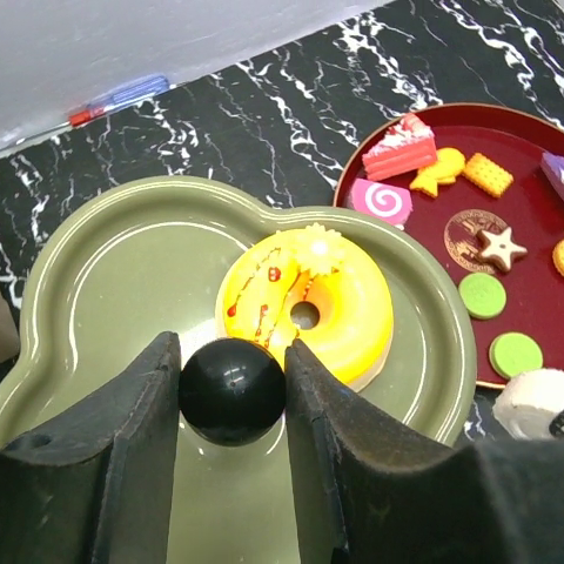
Q1. If a point cloud filter discards everything beyond a cutoff distance, which of the black knob or the yellow donut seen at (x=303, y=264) could survive while the other is cut?
A1. the black knob

Q2. To drag a selection box from the center of the black knob to the center of the yellow donut in top-origin pixel coordinates, would the y displacement be positive or negative?
A2. negative

Q3. If the robot collected items in top-down order as shown in the photo, which of the black knob or the yellow donut would be collected later?
A3. the black knob

